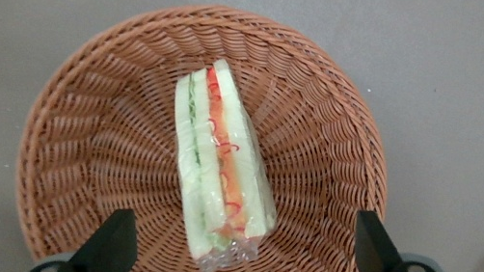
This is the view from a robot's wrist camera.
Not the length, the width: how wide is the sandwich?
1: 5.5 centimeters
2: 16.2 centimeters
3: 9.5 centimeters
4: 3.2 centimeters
1
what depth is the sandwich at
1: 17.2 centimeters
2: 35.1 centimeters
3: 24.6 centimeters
3
